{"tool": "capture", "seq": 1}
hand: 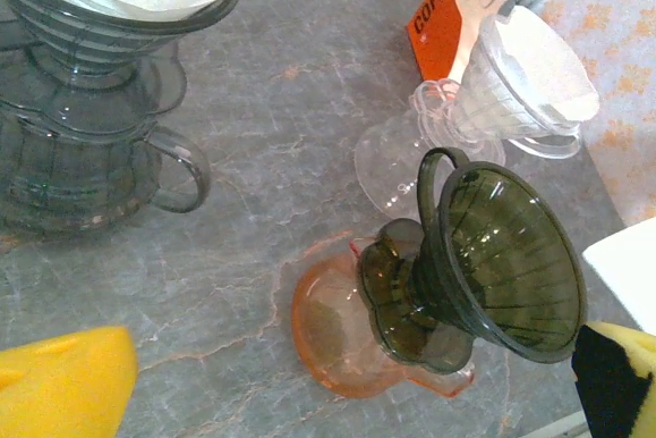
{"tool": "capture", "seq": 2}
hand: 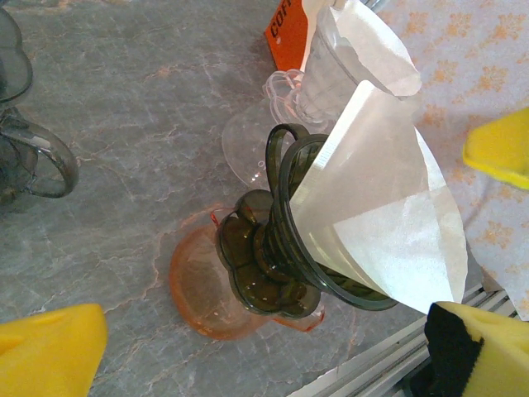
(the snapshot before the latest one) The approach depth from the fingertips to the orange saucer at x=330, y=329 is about 18 cm.
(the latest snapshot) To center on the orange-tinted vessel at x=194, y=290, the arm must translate left.
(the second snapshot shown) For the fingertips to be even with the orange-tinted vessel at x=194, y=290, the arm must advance 14 cm.
